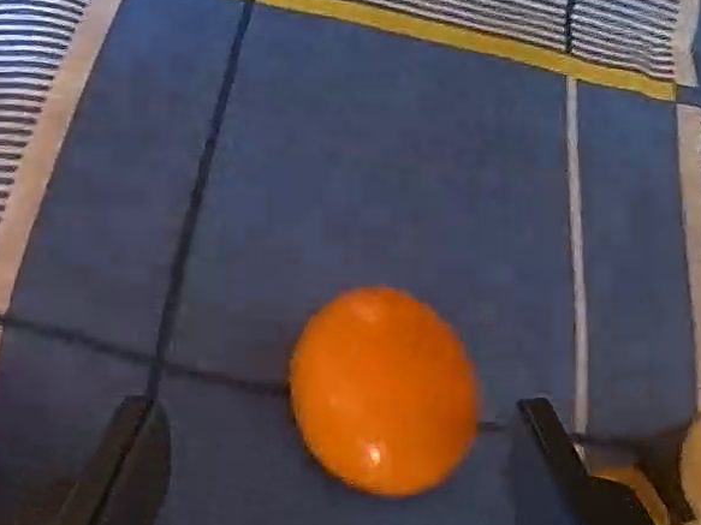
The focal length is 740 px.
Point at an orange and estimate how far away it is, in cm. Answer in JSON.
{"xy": [378, 375], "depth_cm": 12.8}
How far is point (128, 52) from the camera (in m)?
0.179
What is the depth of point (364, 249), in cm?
17.0
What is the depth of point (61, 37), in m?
0.176
